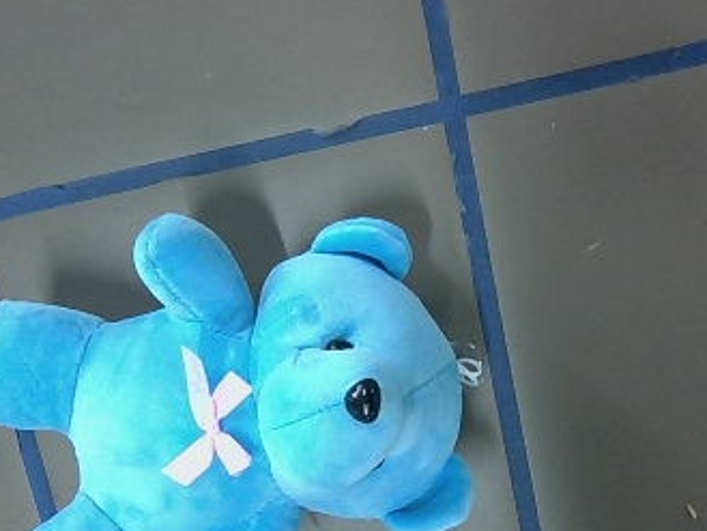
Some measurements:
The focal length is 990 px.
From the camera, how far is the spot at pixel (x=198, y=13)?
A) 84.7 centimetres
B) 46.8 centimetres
B

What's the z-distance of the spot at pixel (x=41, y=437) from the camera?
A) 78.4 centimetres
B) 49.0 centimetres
B

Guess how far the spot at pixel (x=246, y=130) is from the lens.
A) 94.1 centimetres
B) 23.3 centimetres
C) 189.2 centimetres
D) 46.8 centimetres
D

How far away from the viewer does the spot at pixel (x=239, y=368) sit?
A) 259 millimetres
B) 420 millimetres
B

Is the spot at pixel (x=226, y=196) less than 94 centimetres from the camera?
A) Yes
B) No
A

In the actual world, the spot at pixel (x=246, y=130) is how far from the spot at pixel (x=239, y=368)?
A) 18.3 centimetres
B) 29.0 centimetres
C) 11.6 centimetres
C

